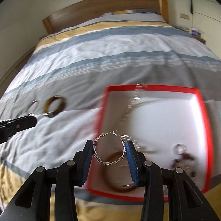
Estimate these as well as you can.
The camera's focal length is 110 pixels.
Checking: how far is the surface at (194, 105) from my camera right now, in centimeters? 18.1cm.
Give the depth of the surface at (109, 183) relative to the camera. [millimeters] 149mm.
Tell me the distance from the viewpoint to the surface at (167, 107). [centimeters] 20.4cm.
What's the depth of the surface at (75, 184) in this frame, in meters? 0.060m.
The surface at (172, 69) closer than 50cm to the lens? Yes.
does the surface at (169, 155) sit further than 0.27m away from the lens No.
